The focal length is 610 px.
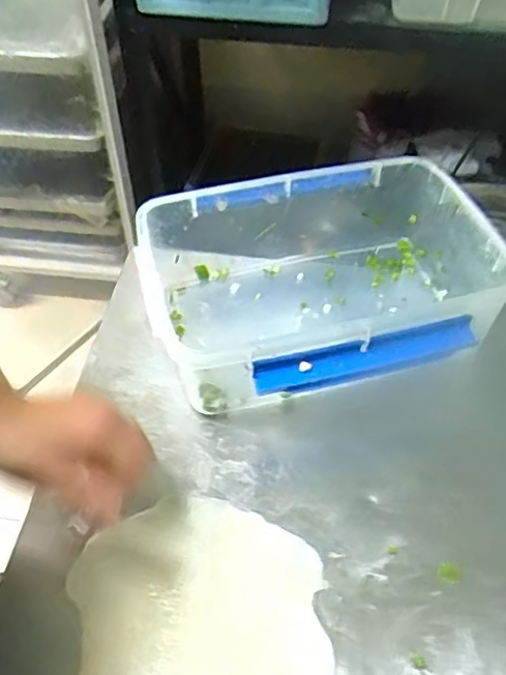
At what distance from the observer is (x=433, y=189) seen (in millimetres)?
599

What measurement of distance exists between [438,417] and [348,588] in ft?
0.611

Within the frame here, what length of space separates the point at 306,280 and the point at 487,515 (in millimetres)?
281

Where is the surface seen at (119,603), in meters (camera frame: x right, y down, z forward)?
(-0.093, 0.185, 0.432)

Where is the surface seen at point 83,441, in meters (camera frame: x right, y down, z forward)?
(-0.108, 0.066, 0.394)

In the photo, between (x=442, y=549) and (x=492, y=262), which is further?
(x=492, y=262)

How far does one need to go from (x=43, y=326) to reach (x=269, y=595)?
1.508 metres

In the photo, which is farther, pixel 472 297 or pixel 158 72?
pixel 158 72

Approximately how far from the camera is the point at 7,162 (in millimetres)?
1424

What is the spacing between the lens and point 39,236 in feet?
5.141

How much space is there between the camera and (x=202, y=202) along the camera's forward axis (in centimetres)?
58.3

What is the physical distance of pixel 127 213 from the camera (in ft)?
4.793

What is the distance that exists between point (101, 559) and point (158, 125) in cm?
130.5

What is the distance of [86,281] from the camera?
167.3 cm

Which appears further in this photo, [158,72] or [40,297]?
[40,297]

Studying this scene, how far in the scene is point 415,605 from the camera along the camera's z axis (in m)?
0.430

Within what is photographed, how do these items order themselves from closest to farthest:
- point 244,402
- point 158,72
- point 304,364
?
point 304,364 → point 244,402 → point 158,72

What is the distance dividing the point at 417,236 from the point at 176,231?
0.258 m

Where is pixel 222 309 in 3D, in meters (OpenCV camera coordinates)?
(-0.030, -0.029, 0.614)

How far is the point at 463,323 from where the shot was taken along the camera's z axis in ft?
1.627

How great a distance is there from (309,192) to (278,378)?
0.762 feet

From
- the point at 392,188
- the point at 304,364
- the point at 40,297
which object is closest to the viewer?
the point at 304,364

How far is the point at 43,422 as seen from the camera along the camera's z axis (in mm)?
393
